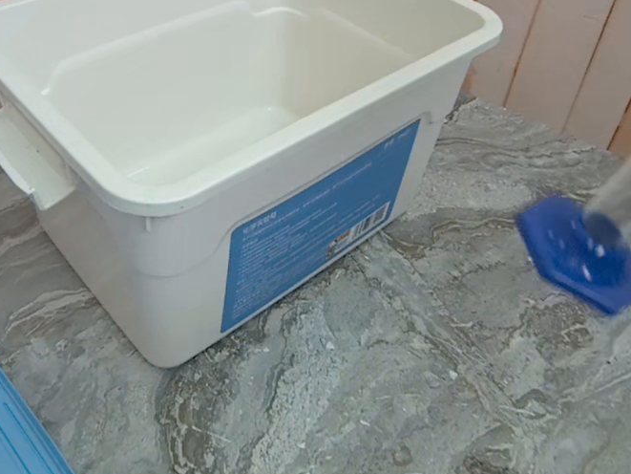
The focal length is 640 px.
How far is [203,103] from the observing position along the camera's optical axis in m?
0.589

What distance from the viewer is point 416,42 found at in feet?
1.709

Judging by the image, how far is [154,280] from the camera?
0.361 meters

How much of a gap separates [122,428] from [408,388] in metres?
0.192

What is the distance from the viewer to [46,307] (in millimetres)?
458

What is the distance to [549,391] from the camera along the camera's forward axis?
477 millimetres

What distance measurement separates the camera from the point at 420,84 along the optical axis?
0.417 m

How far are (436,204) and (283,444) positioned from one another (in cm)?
26.6

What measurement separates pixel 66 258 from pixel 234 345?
0.144 m

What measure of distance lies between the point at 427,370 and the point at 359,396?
0.178 feet

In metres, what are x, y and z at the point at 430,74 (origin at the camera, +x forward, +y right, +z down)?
(0.417, 0.070, -0.099)

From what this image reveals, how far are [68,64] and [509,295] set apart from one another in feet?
1.255

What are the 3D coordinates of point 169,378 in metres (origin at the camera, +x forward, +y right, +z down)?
(0.436, -0.102, 0.089)

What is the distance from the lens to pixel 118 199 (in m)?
0.298

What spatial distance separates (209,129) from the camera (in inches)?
24.00

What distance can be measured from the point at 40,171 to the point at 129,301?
0.096m

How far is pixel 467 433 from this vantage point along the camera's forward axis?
1.460ft

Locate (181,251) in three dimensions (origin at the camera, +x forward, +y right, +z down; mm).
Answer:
(348, -76, 7)
